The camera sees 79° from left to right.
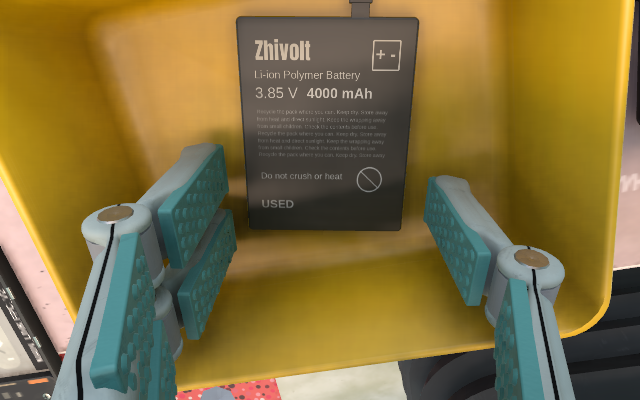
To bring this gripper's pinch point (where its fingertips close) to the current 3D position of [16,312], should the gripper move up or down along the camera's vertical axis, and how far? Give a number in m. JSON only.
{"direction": "down", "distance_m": 0.045}

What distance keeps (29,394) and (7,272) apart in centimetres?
6.8

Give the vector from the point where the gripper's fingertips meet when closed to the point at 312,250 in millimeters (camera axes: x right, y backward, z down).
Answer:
(-6, -33, 15)

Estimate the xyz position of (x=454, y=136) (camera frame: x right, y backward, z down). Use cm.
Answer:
(5.1, -14.8, -2.4)

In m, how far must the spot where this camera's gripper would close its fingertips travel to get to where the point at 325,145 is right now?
0.029

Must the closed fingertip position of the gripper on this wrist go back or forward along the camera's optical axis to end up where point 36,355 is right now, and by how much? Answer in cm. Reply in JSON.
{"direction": "forward", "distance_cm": 5.6}

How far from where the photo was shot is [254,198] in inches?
6.01

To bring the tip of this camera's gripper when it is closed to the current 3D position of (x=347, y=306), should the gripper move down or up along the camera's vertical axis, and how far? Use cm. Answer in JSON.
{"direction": "down", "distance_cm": 3.1}

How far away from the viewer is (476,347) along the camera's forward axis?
11.2 cm

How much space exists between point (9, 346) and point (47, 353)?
2.1 cm

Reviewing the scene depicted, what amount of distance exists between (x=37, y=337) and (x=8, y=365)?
0.100 ft

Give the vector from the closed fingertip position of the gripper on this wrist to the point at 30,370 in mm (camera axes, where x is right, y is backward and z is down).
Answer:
(-146, -60, 78)

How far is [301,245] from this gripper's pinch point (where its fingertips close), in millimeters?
37

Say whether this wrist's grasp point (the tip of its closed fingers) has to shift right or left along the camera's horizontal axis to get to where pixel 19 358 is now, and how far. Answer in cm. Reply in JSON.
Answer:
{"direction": "left", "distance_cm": 14.9}

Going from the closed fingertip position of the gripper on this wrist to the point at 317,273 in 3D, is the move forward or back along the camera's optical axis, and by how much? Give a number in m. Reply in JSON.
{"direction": "forward", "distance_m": 0.029}

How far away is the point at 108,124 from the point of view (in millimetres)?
138

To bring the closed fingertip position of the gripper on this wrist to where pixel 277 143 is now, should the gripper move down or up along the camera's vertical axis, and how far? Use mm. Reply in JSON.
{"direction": "up", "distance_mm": 28}

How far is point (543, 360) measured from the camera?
70 millimetres

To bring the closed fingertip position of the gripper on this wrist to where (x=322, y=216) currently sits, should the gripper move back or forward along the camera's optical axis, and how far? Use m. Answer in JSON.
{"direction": "forward", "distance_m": 0.022}

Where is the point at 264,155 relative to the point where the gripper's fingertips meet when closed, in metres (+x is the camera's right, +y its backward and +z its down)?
(-0.024, -0.014, -0.023)
